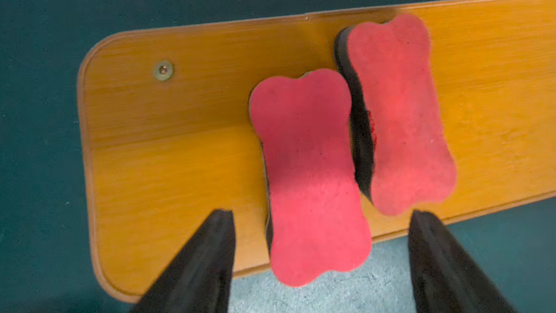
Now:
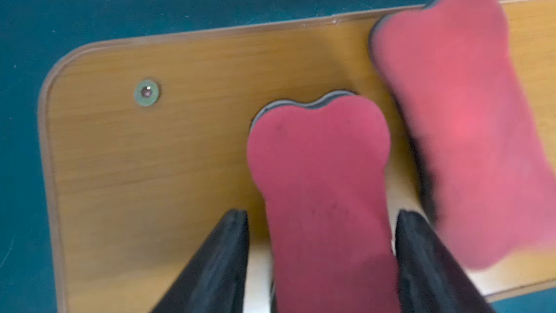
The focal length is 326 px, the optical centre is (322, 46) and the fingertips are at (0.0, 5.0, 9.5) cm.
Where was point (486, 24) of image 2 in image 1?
[416, 39]
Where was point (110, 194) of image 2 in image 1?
[134, 149]
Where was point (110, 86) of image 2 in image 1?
[134, 65]
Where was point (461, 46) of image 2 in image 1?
[398, 52]
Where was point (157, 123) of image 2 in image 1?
[171, 94]
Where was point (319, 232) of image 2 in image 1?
[302, 166]
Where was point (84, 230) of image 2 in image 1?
[113, 178]
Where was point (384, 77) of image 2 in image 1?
[342, 69]
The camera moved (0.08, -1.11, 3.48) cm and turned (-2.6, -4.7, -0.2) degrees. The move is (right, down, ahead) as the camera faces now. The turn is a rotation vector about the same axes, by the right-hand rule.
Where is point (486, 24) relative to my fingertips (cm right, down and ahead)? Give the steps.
Same point in image 1: (416, 39)
Lens distortion: small
With the camera's turn undone = (416, 39) rotated by (2.6, 4.7, 0.2) degrees = (446, 24)
Disparity in x = 446 - 486 = -40 px
Pixels from centre = 446 - 322 = 124 px
Depth = (focal length * move right - pixels from centre * move ahead) / disparity = (326 * 0.08 - 124 * 3.48) / (-40) = (26.08 - 431.52) / (-40) = -405.44 / (-40) = 10.1 cm
Right of the camera = (x - centre x) * depth / focal length = (486 - 322) * 10.1 / 326 = 5.1 cm
Down from the camera = (y - centre y) * depth / focal length = (24 - 46) * 10.1 / 326 = -0.7 cm
From the fingertips = (right, down, depth) - fingertips = (5.1, -0.7, 10.1) - (0.0, 5.0, 9.5) = (5.1, -5.7, 0.6) cm
Would closing now pinch that exact spot? no
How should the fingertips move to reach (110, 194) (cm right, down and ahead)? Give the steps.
Same point in image 1: (134, 149)
Lens distortion: small
With the camera's turn undone = (134, 149) rotated by (2.6, 4.7, 0.2) degrees = (170, 128)
Disparity in y = 128 - 194 = -66 px
Pixels from centre = 128 - 46 = 82 px
Depth = (focal length * move down - pixels from centre * move ahead) / disparity = (326 * (-1.11) - 82 * 3.48) / (-66) = (-361.86 - 285.36) / (-66) = -647.22 / (-66) = 9.8 cm
Right of the camera ~ -6.4 cm
Down from the camera ~ 4.2 cm
From the fingertips = (right, down, depth) - fingertips = (-6.4, 4.2, 9.8) - (0.0, 5.0, 9.5) = (-6.4, -0.8, 0.3) cm
Would closing now pinch that exact spot? no
